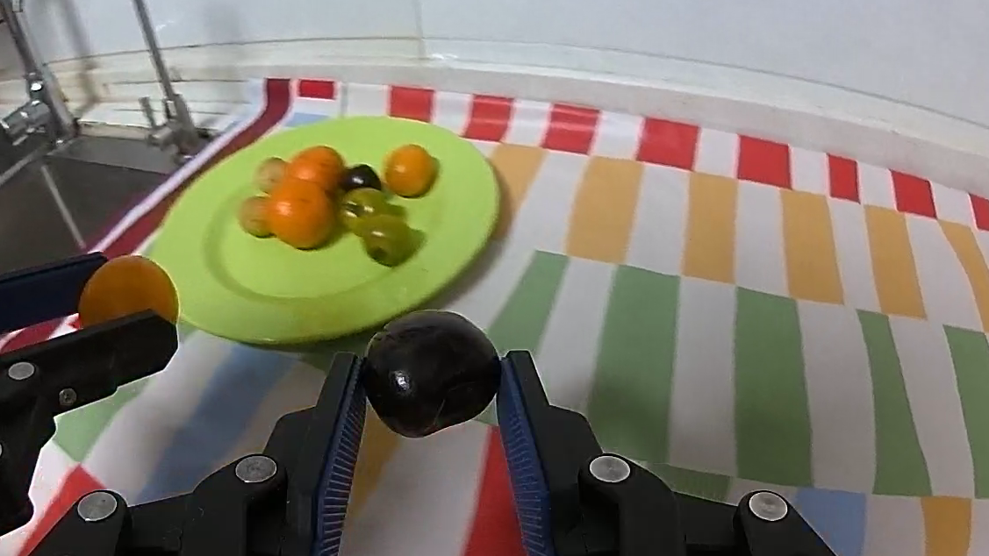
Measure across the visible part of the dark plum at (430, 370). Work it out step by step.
True size ~ 2.6 cm
Edges: (409, 314), (451, 426)
Size in pixels = sqrt((451 - 409)**2 + (426 - 314)**2) = 120 px
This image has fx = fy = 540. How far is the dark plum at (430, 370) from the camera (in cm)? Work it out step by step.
Depth = focal length * true size / size in pixels = 540 * 2.6 / 120 = 11.7 cm
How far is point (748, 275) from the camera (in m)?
0.262
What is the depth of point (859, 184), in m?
0.300
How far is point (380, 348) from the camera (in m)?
0.115
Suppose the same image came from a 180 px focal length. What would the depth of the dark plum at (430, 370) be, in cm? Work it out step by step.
Depth = focal length * true size / size in pixels = 180 * 2.6 / 120 = 3.9 cm
